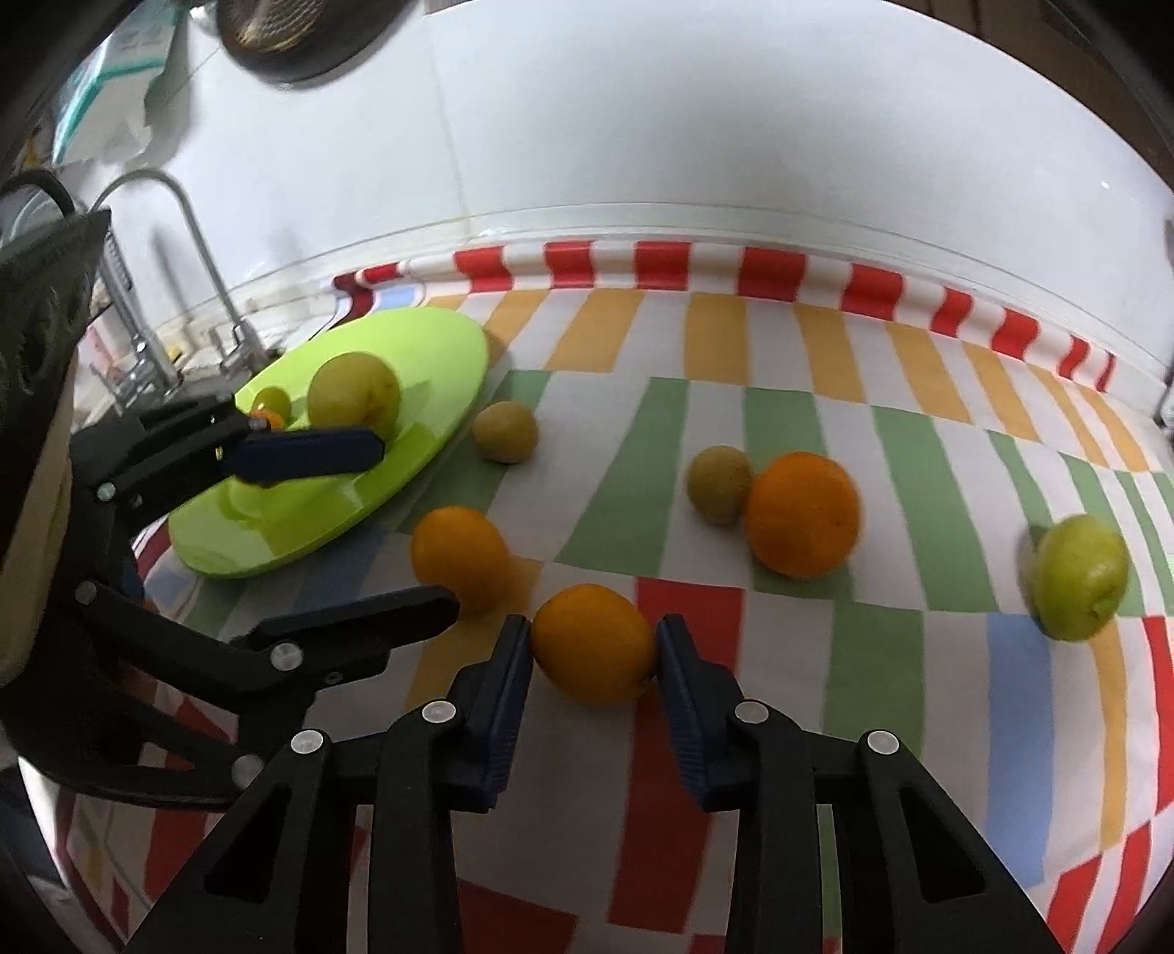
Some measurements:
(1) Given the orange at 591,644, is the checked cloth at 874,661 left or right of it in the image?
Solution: Right
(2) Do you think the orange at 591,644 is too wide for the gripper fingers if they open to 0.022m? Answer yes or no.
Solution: Yes
